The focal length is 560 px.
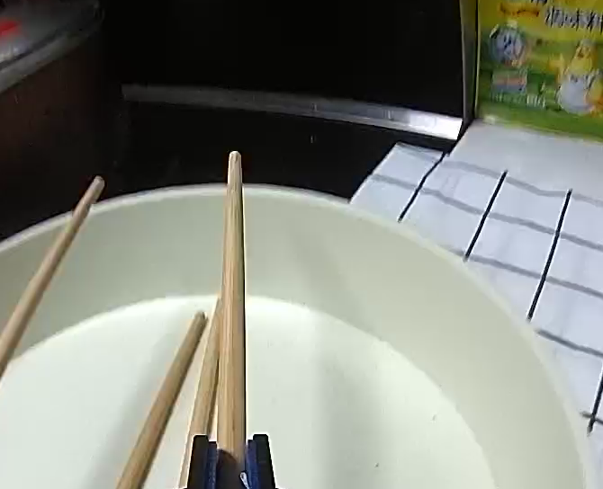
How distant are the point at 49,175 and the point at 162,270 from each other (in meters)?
0.089

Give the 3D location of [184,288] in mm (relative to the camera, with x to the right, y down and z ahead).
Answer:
(-58, 22, 270)

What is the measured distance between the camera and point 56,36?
0.260m

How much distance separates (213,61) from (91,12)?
24.8 centimetres

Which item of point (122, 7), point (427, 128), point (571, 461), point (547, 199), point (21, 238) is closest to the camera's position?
point (571, 461)

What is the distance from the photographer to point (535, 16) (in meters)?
0.397

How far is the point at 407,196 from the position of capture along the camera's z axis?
351mm

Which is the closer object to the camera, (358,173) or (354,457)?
(354,457)

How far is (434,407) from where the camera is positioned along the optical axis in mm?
208

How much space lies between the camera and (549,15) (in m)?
0.394

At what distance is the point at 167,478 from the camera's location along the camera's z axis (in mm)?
193

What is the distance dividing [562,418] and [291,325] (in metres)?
0.138

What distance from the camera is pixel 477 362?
188mm

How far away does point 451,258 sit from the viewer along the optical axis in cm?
19.2

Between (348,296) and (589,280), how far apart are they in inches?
5.89

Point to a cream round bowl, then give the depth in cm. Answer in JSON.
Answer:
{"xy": [539, 399], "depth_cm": 15.2}

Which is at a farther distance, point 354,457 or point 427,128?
point 427,128

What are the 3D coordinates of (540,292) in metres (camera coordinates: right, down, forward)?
(0.131, 0.022, 0.282)
